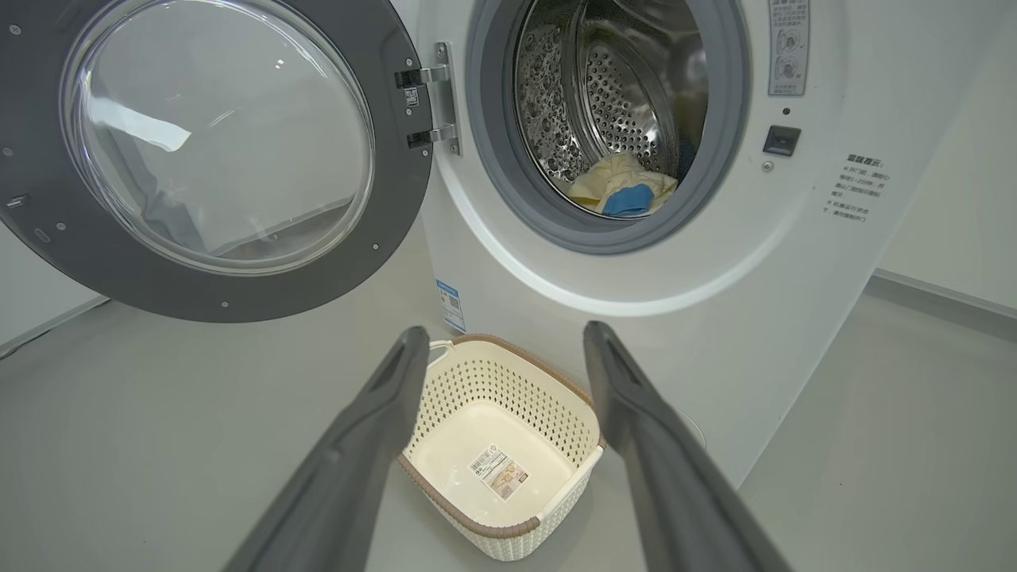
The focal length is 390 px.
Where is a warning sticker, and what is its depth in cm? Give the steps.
Location: (499, 471)
Opposite edges: (481, 454), (517, 489)
Apparent size = √((517 − 481)² + (489 − 454)²) = 50 px
Actual size ≈ 7.4 cm
Depth = focal length × actual size / apparent size = 390 × 7.4 / 50 = 57.7 cm
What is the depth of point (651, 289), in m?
0.450
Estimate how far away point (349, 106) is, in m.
0.439
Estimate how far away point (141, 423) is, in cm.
68.9
